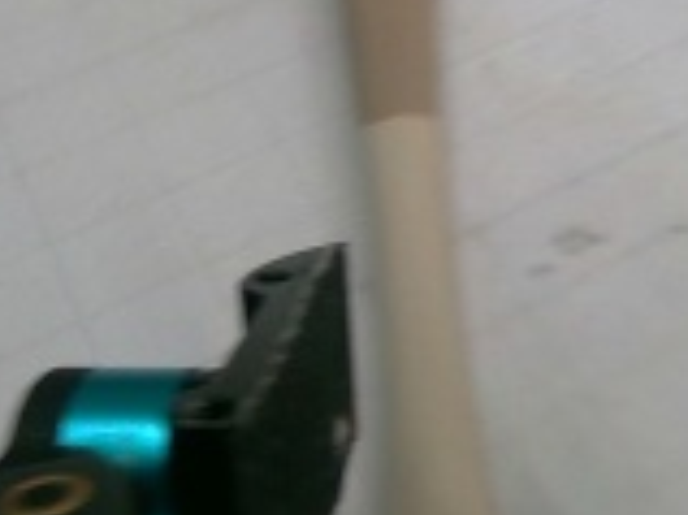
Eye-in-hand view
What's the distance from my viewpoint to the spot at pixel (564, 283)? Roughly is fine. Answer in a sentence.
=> The distance between the lens and the spot at pixel (564, 283) is 17 cm.
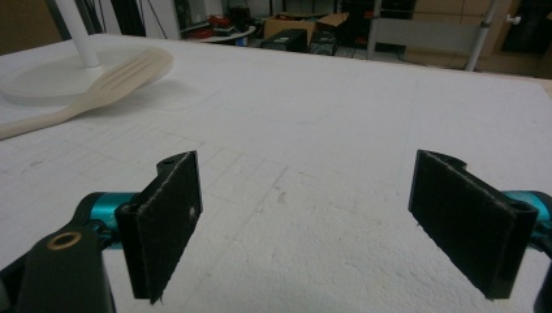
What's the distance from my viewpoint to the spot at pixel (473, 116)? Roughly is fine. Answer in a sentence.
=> The distance between the lens and the spot at pixel (473, 116) is 26 cm.
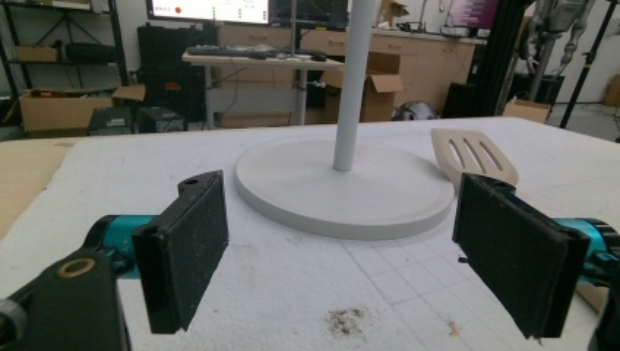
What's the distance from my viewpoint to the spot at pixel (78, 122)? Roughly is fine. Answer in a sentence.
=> The distance between the lens and the spot at pixel (78, 122) is 208 cm.
